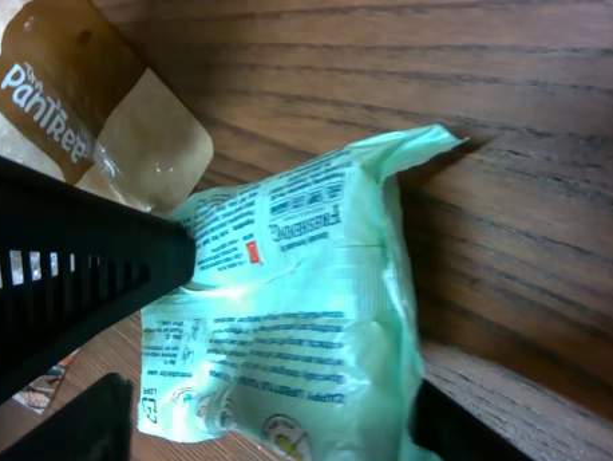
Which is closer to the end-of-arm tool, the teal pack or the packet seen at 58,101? teal pack
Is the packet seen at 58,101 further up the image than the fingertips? yes
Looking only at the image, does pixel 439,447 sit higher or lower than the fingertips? lower
